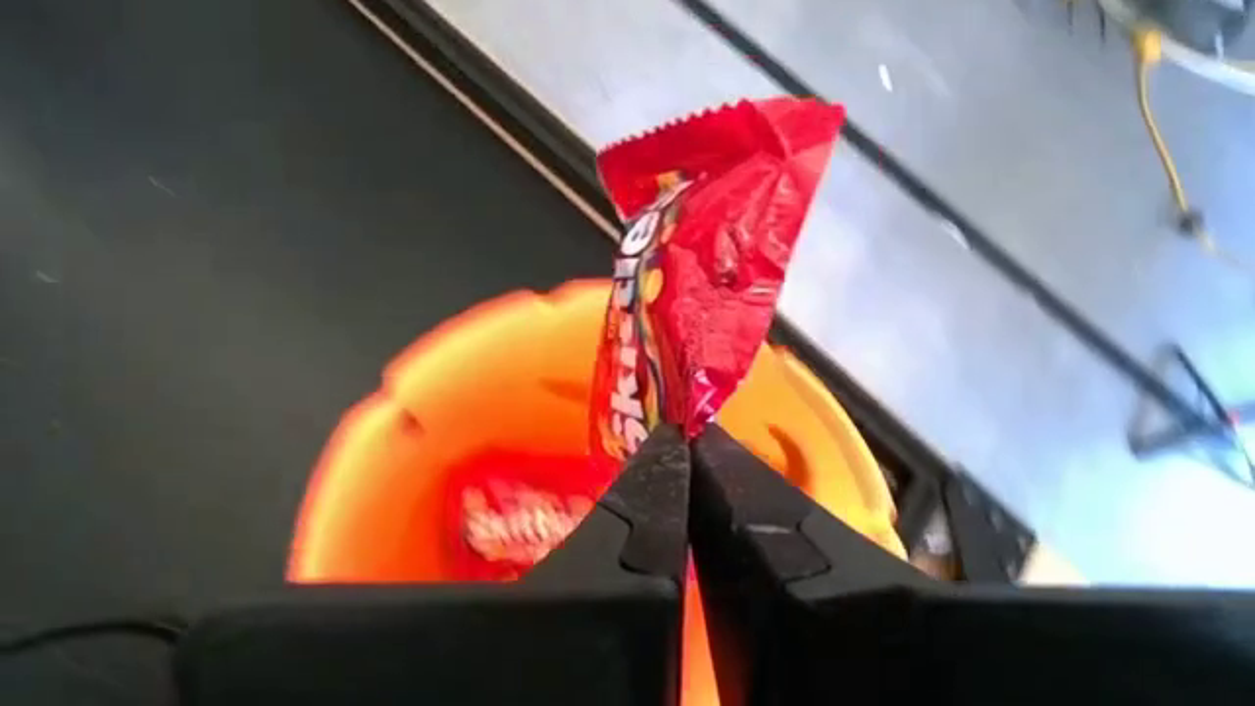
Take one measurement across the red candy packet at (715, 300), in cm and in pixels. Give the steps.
Physical size ~ 5.5 cm
Opposite edges: (712, 416), (721, 108)
Size in the image = sqrt((721 - 712)**2 + (416 - 108)**2) = 308 px
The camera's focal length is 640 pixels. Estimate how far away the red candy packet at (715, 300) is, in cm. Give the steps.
Depth = focal length * physical size / size in the image = 640 * 5.5 / 308 = 11.4 cm
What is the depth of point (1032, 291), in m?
1.70
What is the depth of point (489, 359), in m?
0.20
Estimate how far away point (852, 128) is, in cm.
175.8
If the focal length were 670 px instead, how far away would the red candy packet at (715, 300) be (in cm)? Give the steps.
Depth = focal length * physical size / size in the image = 670 * 5.5 / 308 = 12.0 cm
